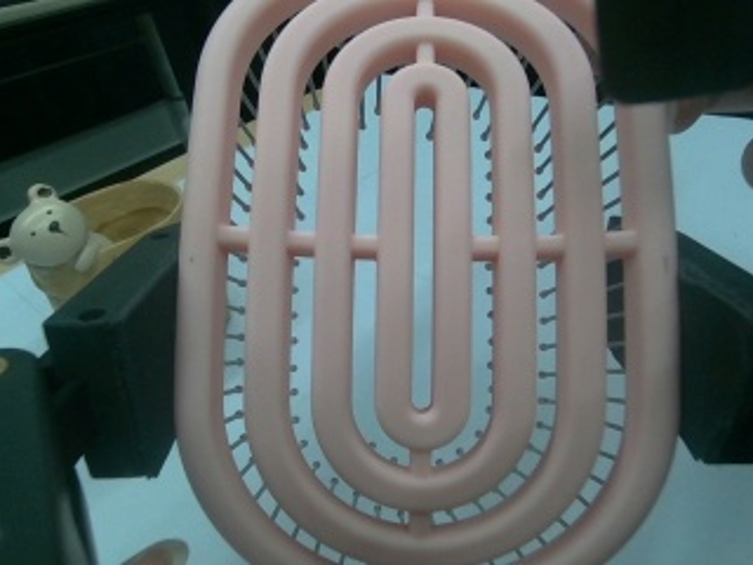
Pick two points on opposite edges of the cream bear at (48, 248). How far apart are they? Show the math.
Physical size ≈ 3.0 cm
Opposite edges: (31, 270), (78, 210)
Size in pixels = sqrt((78 - 31)^2 + (270 - 210)^2) = 76 px
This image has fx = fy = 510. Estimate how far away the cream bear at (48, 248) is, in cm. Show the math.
Depth = focal length * physical size / size in pixels = 510 * 3.0 / 76 = 20.1 cm
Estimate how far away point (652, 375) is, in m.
0.071
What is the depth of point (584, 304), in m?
0.071
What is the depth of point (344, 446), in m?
0.071
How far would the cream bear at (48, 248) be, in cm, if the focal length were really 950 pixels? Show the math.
Depth = focal length * physical size / size in pixels = 950 * 3.0 / 76 = 37.5 cm
